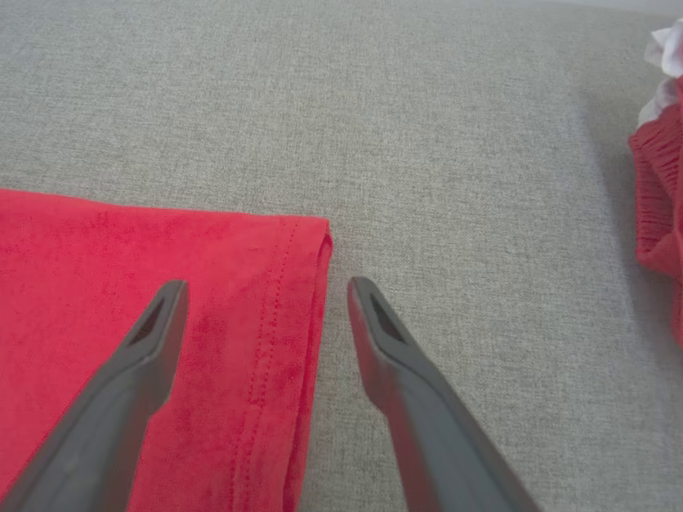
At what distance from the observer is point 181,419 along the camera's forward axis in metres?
0.12

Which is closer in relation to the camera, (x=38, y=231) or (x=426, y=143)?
(x=38, y=231)

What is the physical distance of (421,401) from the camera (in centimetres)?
7.3

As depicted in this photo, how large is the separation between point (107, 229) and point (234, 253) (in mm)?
53

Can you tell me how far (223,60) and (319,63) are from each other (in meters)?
0.05

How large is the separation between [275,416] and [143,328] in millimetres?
61

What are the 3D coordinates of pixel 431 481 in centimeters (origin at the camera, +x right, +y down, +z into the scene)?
(1.4, 3.4, 6.1)

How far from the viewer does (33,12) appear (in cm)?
21.7

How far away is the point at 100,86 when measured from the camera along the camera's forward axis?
19.1cm

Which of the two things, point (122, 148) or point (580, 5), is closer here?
point (122, 148)

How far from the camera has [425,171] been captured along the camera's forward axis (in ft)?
0.63

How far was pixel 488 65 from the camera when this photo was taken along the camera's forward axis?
0.775 ft

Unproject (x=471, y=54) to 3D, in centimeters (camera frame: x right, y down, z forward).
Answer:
(7.1, -11.2, 23.9)

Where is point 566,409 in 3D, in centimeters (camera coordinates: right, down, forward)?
(8.1, 5.6, 15.3)

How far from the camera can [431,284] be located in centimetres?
16.6

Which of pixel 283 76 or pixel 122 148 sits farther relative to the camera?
pixel 283 76

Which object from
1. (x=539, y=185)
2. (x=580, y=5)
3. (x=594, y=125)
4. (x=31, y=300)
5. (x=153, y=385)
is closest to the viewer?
(x=153, y=385)

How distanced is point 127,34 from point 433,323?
22.3 centimetres

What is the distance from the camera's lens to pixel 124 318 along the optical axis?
13.7 centimetres

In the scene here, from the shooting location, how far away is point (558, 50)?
0.26 meters

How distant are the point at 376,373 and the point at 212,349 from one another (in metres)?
0.07

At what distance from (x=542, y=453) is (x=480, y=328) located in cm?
4.7

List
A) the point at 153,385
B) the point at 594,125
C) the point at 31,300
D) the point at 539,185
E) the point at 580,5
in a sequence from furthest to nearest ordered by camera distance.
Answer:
the point at 580,5 > the point at 594,125 > the point at 539,185 > the point at 31,300 > the point at 153,385
